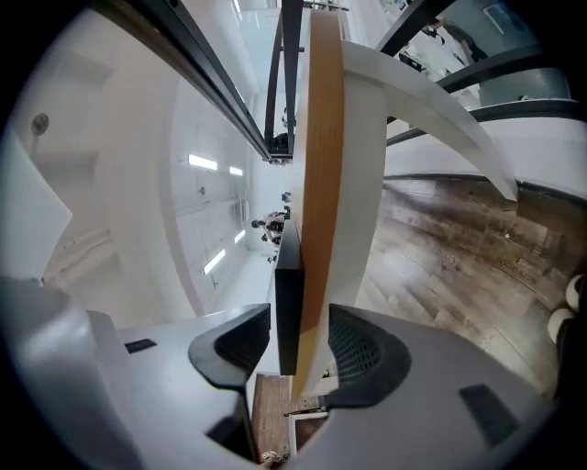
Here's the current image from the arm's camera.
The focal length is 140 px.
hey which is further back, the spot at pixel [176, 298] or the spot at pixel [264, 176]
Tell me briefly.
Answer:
The spot at pixel [264, 176] is further.
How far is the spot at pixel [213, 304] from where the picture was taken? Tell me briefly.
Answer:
Maybe 12.9 ft.
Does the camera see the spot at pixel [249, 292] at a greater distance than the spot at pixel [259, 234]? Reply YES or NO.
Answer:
NO
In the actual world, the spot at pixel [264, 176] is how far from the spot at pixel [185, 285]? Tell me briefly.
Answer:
18.7 ft or so.
